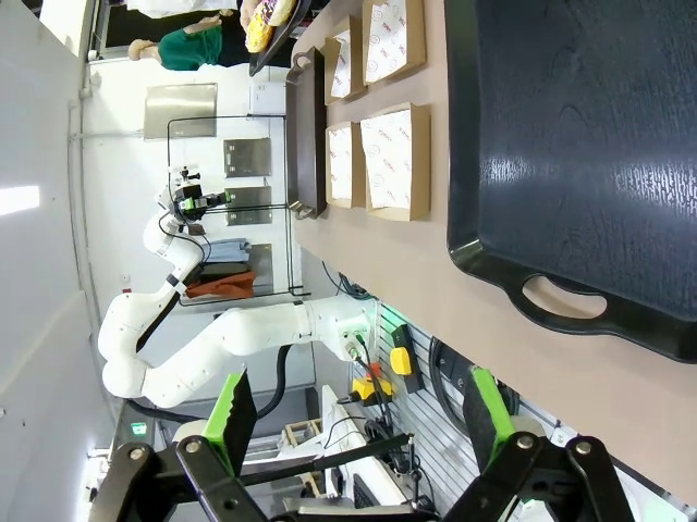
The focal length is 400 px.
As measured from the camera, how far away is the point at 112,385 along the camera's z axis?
0.86 m

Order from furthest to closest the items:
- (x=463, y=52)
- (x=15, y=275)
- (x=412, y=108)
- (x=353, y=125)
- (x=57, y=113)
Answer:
1. (x=57, y=113)
2. (x=15, y=275)
3. (x=353, y=125)
4. (x=412, y=108)
5. (x=463, y=52)

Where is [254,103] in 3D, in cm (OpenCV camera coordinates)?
(-112.7, -188.5, 412.2)

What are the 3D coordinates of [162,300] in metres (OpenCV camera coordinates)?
(-0.524, 0.085, 0.998)

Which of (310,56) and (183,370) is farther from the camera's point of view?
(183,370)

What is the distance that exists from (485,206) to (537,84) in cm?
13.1

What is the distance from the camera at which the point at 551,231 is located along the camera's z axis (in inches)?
11.59

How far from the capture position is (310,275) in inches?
169.27

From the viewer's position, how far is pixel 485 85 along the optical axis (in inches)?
13.41

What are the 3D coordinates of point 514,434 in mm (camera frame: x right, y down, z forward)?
(45, 46, 98)

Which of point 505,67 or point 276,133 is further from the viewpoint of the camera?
point 276,133

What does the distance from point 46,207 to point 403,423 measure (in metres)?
3.45

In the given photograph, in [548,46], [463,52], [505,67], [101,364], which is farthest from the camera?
[101,364]

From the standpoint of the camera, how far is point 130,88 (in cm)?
358.1

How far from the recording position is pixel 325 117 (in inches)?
31.26

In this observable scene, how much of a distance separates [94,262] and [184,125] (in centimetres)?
182.4

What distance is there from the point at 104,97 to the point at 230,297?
9.011ft

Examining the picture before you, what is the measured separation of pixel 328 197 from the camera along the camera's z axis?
788 mm

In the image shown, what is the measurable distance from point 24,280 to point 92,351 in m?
1.55

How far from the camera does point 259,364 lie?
440.4 centimetres

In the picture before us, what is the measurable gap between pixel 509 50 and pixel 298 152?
0.76 m

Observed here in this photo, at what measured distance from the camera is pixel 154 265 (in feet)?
13.10

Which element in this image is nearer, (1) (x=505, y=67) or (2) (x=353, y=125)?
(1) (x=505, y=67)
